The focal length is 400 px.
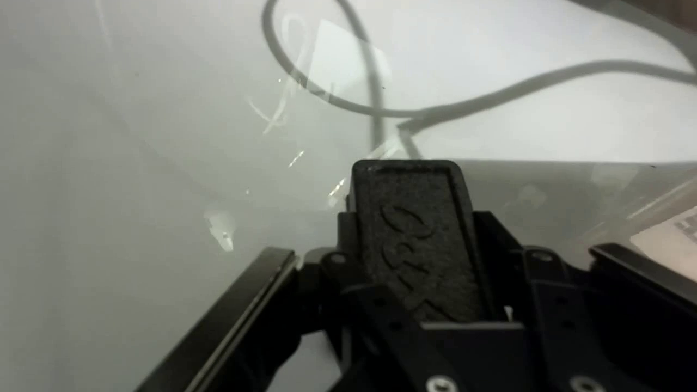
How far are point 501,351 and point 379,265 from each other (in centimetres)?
6.2

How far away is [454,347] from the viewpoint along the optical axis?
0.295 ft

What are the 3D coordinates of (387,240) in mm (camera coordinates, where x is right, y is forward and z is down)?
(15, 152, 17)

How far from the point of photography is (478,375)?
82mm

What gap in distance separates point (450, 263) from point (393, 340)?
0.07 meters

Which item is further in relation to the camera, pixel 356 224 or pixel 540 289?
pixel 356 224

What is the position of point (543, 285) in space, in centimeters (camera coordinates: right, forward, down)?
(5.1, 10.4, 2.3)

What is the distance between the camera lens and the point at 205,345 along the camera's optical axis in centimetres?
8.6

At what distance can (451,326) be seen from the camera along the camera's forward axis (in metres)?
0.10

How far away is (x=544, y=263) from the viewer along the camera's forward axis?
0.399ft

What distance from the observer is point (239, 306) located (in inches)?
3.87

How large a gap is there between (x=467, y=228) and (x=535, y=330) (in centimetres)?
7.0

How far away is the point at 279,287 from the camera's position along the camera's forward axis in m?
0.11

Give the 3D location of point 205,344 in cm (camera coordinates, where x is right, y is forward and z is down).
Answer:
(-3.1, 8.6, 3.2)

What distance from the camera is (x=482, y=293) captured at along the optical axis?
0.464 feet

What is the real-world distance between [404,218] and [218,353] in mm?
95

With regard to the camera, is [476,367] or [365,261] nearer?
[476,367]

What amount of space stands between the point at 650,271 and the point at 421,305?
0.07 metres

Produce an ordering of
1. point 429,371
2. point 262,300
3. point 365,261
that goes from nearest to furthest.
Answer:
1. point 429,371
2. point 262,300
3. point 365,261

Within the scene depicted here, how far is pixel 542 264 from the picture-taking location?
122mm

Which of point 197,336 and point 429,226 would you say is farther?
point 429,226

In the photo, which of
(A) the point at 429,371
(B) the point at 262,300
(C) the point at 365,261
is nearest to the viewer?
(A) the point at 429,371

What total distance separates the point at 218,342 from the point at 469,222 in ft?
0.35
